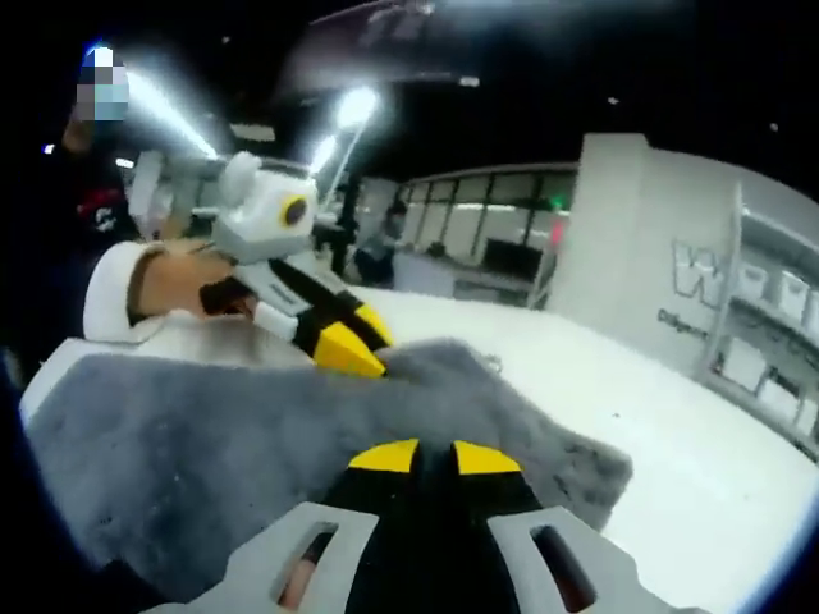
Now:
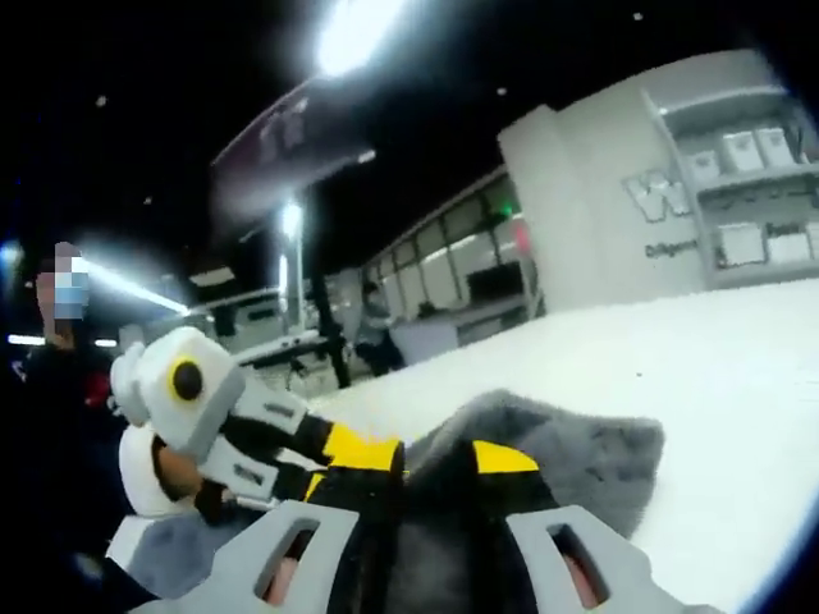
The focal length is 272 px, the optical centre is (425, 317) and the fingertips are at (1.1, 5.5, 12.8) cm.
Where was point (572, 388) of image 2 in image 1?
[552, 389]
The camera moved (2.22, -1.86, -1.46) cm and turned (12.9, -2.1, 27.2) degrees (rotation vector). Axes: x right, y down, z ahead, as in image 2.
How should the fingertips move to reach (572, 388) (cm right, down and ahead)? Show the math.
Match in image 1: (552, 389)
Lens distortion: too large to triangulate
Depth by eye ≈ 29.2 cm
Right of the camera ≈ 18.1 cm
Down from the camera ≈ 8.7 cm
Offset = (right, down, depth) - fingertips = (18.1, 8.7, 29.2) - (1.1, 5.5, 12.8) = (17.0, 3.2, 16.4) cm
If I closed now, would that point be between the fingertips? no
